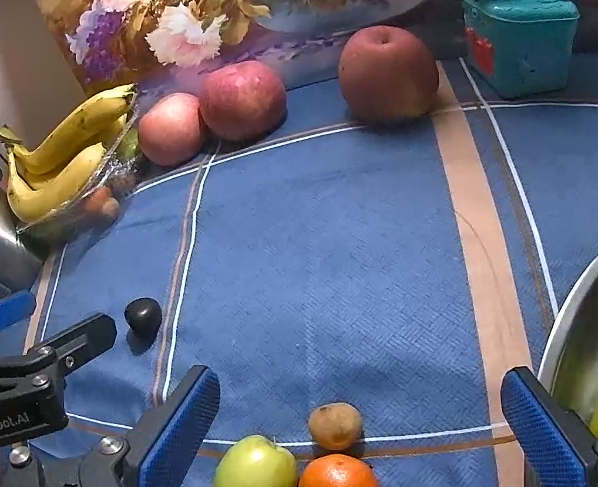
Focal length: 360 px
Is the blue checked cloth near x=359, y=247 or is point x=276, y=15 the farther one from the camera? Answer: Looks like point x=276, y=15.
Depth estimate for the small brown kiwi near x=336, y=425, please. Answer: Its depth is about 14.8cm.
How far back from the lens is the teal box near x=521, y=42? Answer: Estimated at 19.5cm.
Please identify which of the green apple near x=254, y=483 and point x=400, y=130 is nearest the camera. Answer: I'd say the green apple near x=254, y=483.
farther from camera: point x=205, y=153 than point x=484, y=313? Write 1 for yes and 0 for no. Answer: 1
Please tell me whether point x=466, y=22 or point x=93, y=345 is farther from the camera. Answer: It would be point x=466, y=22.
